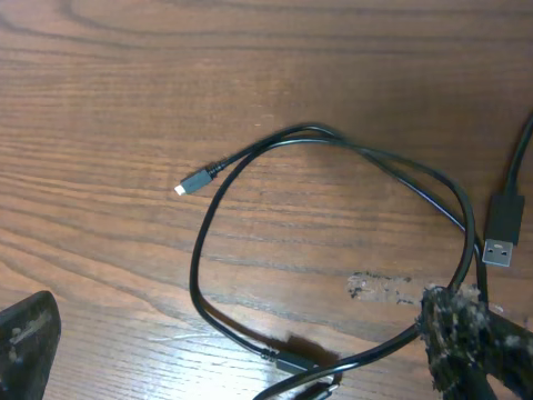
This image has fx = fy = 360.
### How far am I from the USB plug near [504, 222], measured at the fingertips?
0.178 metres

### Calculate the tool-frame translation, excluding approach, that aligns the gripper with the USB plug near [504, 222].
right by 0.146 metres and down by 0.021 metres

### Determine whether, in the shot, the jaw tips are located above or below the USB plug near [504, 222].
below

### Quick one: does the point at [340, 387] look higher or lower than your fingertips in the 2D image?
lower

